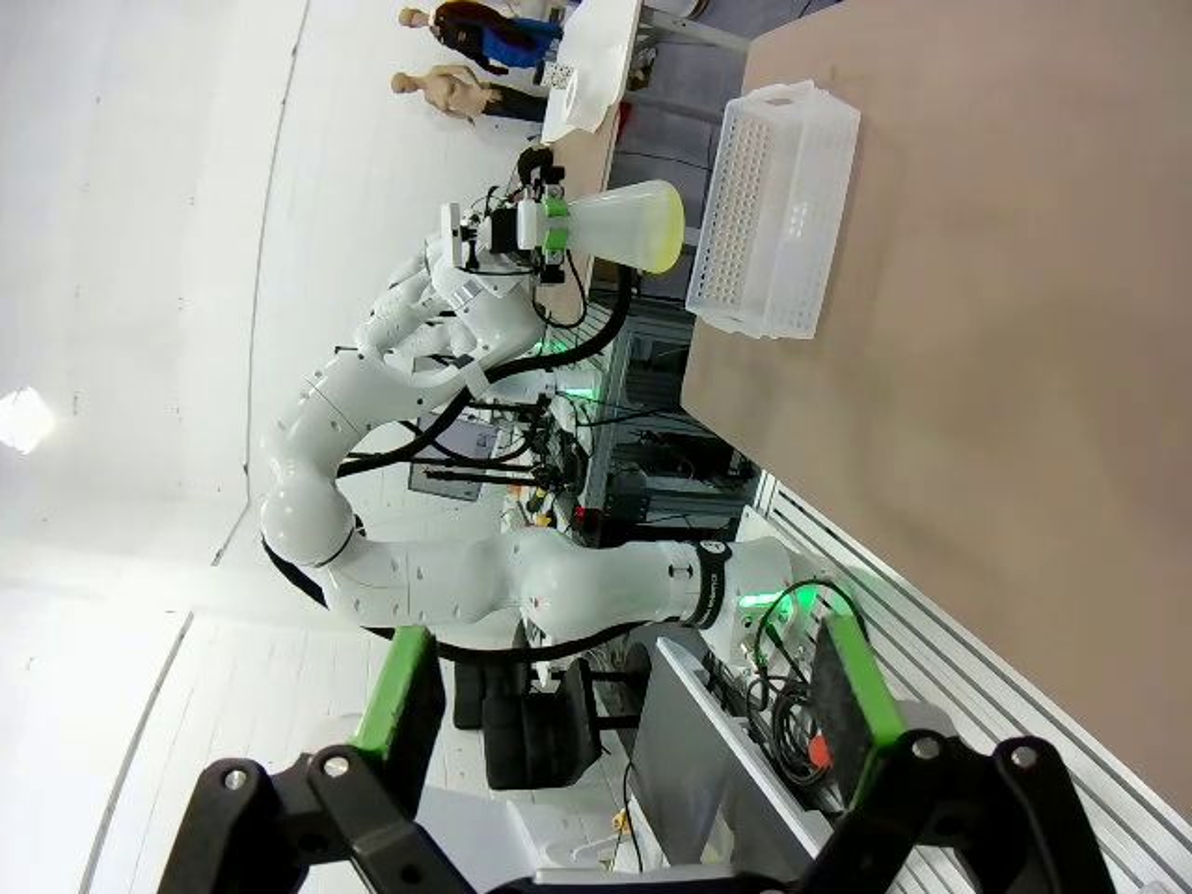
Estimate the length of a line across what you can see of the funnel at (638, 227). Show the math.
True size ≈ 12.0 cm
Endpoints: (568, 227), (682, 227)
Apparent size = 682 - 568 = 114 px
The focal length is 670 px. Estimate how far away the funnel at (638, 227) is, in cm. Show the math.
Distance from the camera = focal length · true size / apparent size = 670 · 12.0 / 114 = 70.5 cm
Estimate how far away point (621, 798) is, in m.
2.67
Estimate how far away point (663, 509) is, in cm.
224.2
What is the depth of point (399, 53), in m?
3.95
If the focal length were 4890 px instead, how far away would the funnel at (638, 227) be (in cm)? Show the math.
Distance from the camera = focal length · true size / apparent size = 4890 · 12.0 / 114 = 514.7 cm
